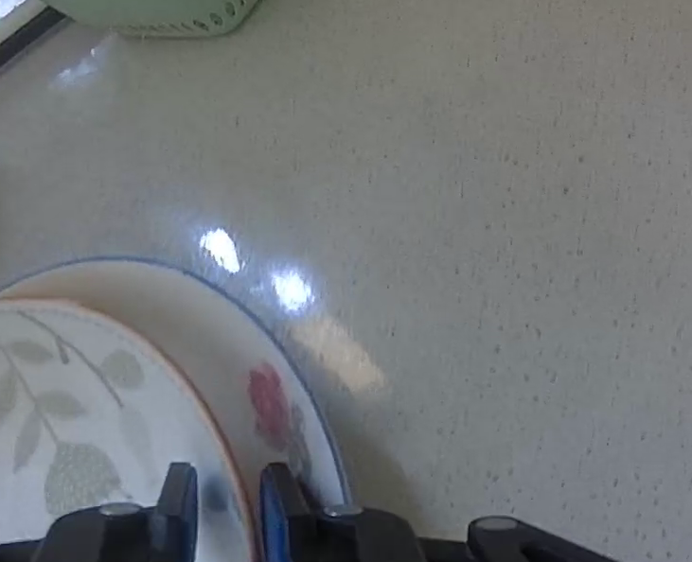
the spot at (318, 79) depth estimate (centimetres) ... 27
nearest pick (the spot at (361, 318), the spot at (566, 535)) ... spot at (566, 535)
lens-to-spot at (292, 301) distance (centimetres) ... 22
distance from camera to the spot at (375, 474) (centimetres) ... 19
